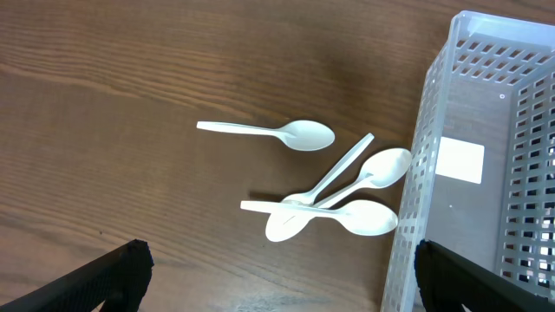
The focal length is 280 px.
Could you work out how far sideways the hand must move to line up with the spoon at <305, 134>? Answer in cm.
3.1 cm to the right
Let me know the depth of the spoon at <305, 134>. Answer in cm.
33.1 cm
